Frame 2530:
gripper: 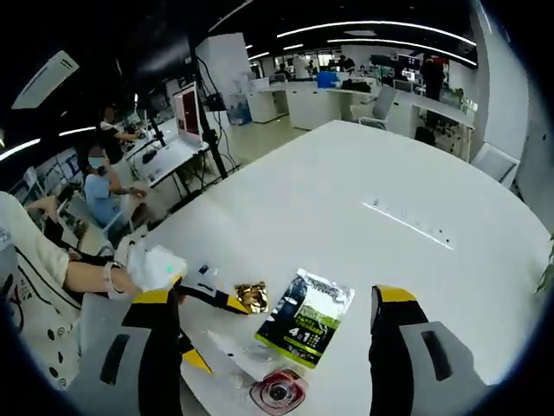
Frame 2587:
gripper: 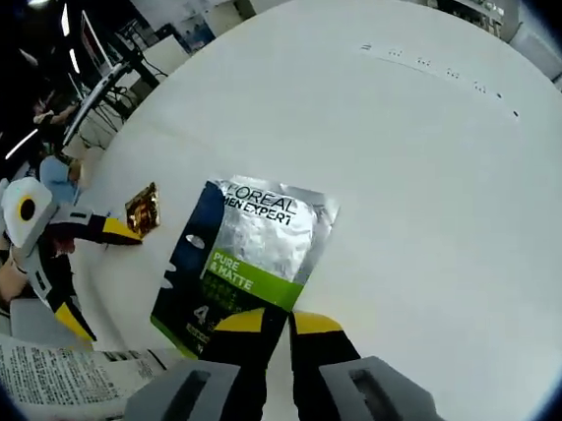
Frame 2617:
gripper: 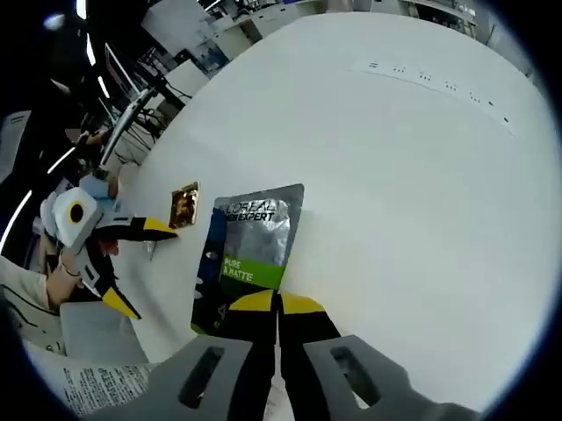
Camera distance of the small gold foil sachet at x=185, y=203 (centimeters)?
24.0 centimetres
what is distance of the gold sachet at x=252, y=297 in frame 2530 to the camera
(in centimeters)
31.7 centimetres
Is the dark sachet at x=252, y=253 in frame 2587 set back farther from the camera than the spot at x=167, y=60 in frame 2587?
Nope
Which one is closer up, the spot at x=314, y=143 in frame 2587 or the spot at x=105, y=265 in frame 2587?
The spot at x=314, y=143 in frame 2587
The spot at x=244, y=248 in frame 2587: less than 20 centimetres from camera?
Yep
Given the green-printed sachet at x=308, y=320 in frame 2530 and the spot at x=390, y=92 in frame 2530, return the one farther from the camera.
The spot at x=390, y=92 in frame 2530
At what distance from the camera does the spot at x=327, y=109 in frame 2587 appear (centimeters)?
17.9 centimetres
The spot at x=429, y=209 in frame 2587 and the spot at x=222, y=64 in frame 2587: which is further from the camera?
The spot at x=222, y=64 in frame 2587
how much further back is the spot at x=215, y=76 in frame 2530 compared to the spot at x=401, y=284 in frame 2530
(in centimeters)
288.7 centimetres
